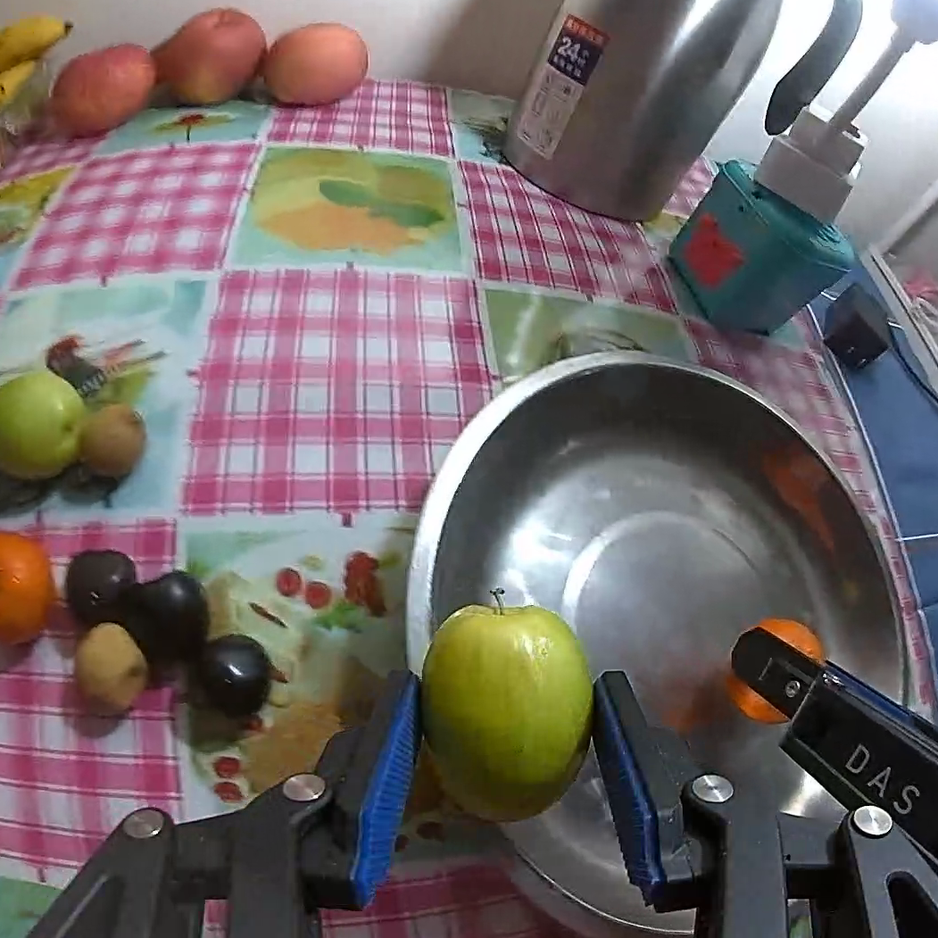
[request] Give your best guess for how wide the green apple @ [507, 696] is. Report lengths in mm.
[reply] 36 millimetres, roughly.
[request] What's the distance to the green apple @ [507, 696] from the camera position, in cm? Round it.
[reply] Approximately 10 centimetres.
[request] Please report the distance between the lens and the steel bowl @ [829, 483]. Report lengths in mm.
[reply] The depth is 236 millimetres.
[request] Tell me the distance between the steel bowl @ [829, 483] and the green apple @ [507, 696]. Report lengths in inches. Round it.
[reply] Looks like 9 inches.
